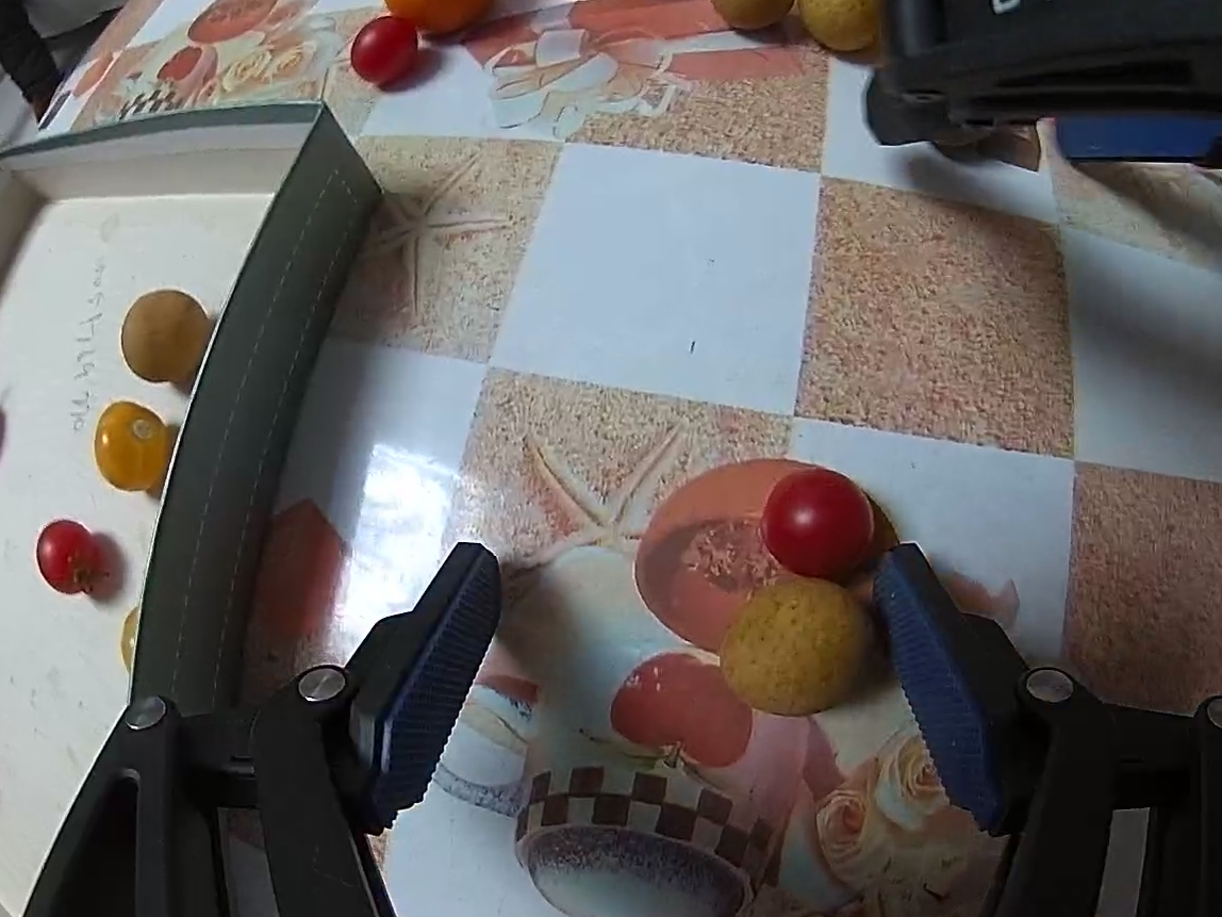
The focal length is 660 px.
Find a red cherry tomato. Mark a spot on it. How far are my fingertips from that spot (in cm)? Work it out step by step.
Where the fingertips would meet: pixel (684, 551), depth ≈ 13.1 cm
Red cherry tomato: pixel (819, 522), depth ≈ 11.0 cm
Forward = object depth - fingertip depth = 11.0 - 13.1 = -2.1 cm
Right of the fingertips ≈ 2.3 cm
Down from the fingertips ≈ -1.0 cm
Distance = √(forward² + right² + down²) = √((-2.1)² + 2.3² + (-1.0)²) = 3.3 cm
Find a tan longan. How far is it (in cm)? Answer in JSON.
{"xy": [794, 644], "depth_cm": 9.8}
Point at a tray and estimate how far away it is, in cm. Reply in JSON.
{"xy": [254, 376], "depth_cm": 11.9}
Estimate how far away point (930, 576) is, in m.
0.103
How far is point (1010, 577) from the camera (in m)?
0.120
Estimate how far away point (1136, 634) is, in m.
0.113
